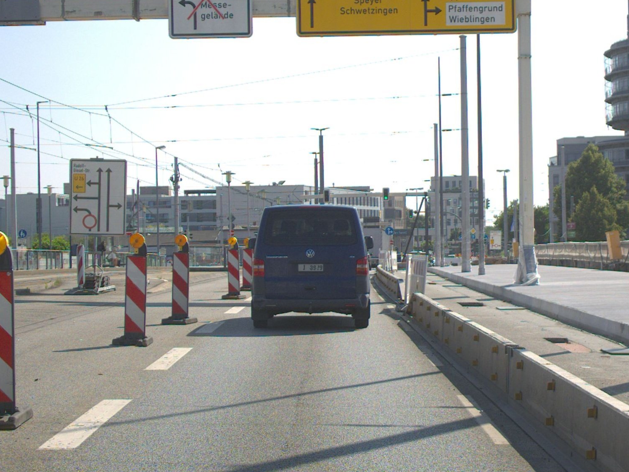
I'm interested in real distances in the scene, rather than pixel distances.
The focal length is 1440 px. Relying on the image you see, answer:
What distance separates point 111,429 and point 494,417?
3.10 meters

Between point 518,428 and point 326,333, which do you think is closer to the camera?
point 518,428

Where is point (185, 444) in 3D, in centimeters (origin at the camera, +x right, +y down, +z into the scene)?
(-92, 147, 1021)

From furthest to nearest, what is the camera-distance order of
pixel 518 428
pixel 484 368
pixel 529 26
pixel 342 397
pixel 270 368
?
pixel 529 26
pixel 270 368
pixel 484 368
pixel 342 397
pixel 518 428

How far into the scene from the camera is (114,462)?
9.44 m

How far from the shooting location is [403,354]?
702 inches

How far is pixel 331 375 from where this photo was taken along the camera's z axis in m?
15.1

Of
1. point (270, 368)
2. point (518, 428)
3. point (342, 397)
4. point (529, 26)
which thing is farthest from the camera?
point (529, 26)

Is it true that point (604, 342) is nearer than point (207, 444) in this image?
No

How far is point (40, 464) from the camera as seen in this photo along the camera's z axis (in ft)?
30.5

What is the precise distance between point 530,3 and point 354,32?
4.70m

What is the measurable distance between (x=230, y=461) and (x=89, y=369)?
6.72 m

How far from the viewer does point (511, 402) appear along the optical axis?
1252 cm

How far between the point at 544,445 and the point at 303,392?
385 cm

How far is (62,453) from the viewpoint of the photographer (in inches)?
386

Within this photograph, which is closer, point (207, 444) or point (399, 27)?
point (207, 444)

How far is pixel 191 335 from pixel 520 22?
19718mm

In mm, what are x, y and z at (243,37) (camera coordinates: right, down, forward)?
(-1895, -5233, 38278)

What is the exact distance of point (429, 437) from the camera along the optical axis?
10.6 metres

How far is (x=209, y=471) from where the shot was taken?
354 inches

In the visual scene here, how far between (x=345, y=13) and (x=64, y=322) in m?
16.7

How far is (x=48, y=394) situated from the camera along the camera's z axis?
13443 mm

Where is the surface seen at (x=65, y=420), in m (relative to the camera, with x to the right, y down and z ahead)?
(-1.98, 1.45, 11.49)
